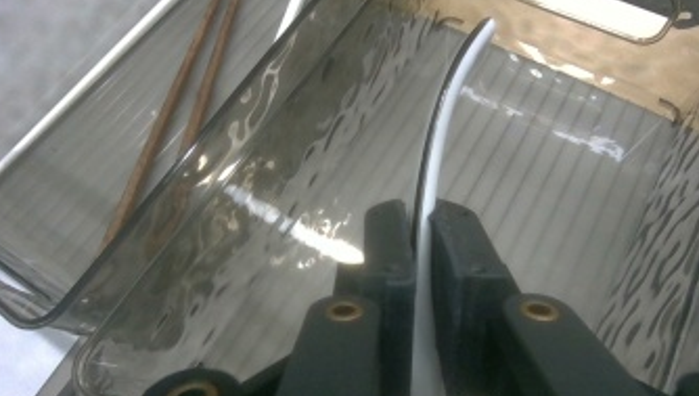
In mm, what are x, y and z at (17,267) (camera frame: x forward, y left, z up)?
(237, 166, -35)

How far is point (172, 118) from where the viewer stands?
27.0 cm

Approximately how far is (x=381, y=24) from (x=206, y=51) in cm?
12.2

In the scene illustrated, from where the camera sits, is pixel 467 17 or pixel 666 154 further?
pixel 467 17

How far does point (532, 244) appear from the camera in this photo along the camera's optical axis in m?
0.217

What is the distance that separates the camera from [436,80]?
26.5 centimetres

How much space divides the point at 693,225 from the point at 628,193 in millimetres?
74

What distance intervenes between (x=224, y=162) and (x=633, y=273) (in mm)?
180

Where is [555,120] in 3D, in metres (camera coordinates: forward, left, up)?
(0.245, -0.114, 0.043)

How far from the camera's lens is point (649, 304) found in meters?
0.157

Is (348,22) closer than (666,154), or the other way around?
(348,22)

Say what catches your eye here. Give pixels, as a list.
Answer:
- thin silver blade (440, 130)

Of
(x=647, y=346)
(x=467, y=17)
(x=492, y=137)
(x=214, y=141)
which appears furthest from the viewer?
(x=467, y=17)

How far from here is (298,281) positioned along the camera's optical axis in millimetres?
223

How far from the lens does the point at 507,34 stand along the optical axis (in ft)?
0.874

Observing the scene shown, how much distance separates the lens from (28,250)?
0.810ft

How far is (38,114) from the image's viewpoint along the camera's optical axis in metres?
0.277

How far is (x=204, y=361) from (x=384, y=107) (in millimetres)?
161
